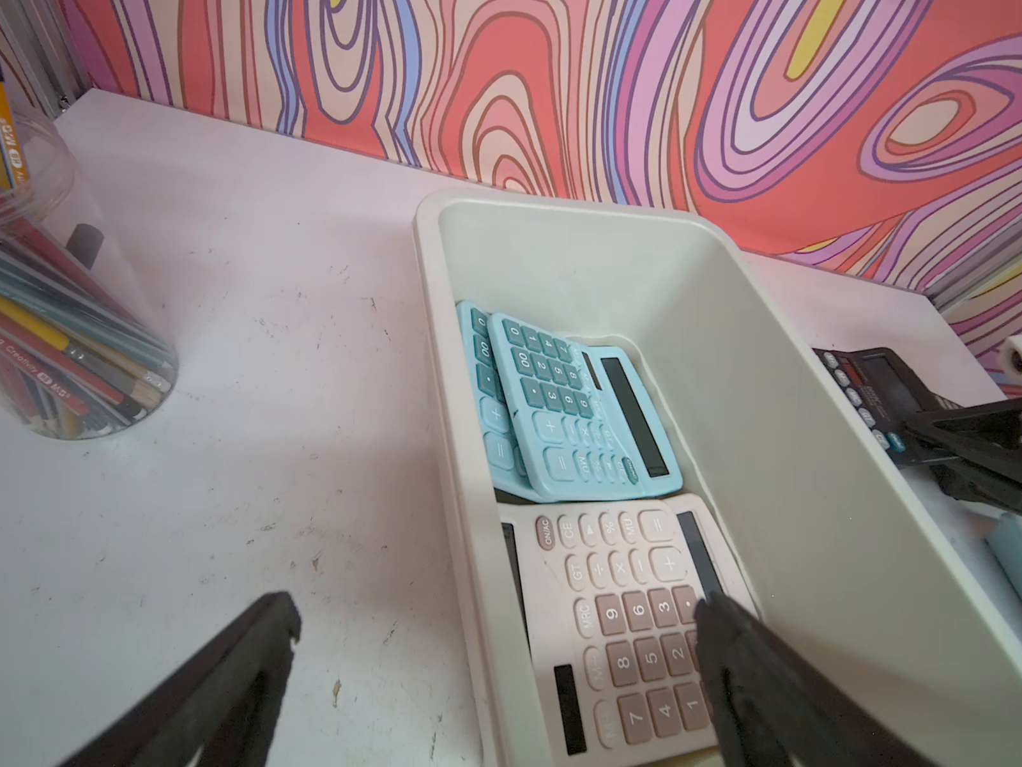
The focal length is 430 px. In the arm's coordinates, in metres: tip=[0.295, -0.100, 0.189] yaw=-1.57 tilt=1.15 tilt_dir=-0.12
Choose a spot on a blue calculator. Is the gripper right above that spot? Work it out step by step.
Blue calculator: pixel (508, 472)
Going straight down, the gripper lands at: (406, 689)
Error right in the image ≈ 0.038 m
Error up in the image ≈ 0.088 m
Image right, in the arm's axes = (cos(yaw), sin(yaw)) = (cos(-1.57), sin(-1.57)) = (0.001, -1.000)
Image up, in the arm's axes = (-sin(yaw), cos(yaw)) = (1.000, 0.001)
Move = error right * image right + error up * image up = 0.038 * (0.001, -1.000) + 0.088 * (1.000, 0.001) = (0.088, -0.038) m
Target = tip + move = (0.295, -0.100) + (0.088, -0.038) = (0.383, -0.138) m
Distance to move = sqrt(0.088^2 + (-0.038)^2) = 0.096 m
Lined up (within 0.02 m)? 0.096 >= 0.02, so no
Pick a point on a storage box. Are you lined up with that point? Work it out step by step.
Storage box: pixel (636, 278)
Going straight down, the gripper lands at: (406, 689)
Error right in the image ≈ 0.129 m
Error up in the image ≈ 0.229 m
Image right, in the arm's axes = (cos(yaw), sin(yaw)) = (cos(-1.57), sin(-1.57)) = (0.001, -1.000)
Image up, in the arm's axes = (-sin(yaw), cos(yaw)) = (1.000, 0.001)
Move = error right * image right + error up * image up = 0.129 * (0.001, -1.000) + 0.229 * (1.000, 0.001) = (0.229, -0.129) m
Target = tip + move = (0.295, -0.100) + (0.229, -0.129) = (0.524, -0.229) m
Distance to move = sqrt(0.229^2 + (-0.129)^2) = 0.263 m
Lined up (within 0.02 m)? 0.263 >= 0.02, so no
